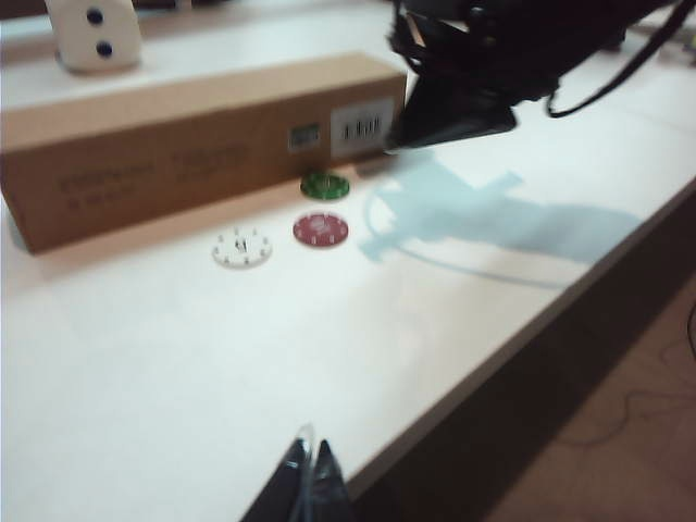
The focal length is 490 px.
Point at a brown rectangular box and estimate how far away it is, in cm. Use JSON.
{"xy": [163, 121], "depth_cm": 30.9}
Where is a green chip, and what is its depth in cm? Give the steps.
Location: (325, 185)
Edge pixels: (300, 185), (349, 185)
Apparent span = 349 - 300 = 49 px
Physical span ≈ 3.8 cm
Depth = focal length * physical span / apparent span = 490 * 3.8 / 49 = 38.0 cm
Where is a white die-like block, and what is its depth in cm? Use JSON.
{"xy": [97, 32], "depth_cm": 51.5}
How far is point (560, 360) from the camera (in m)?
1.204
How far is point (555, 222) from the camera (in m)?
0.361
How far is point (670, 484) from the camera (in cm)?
96.9
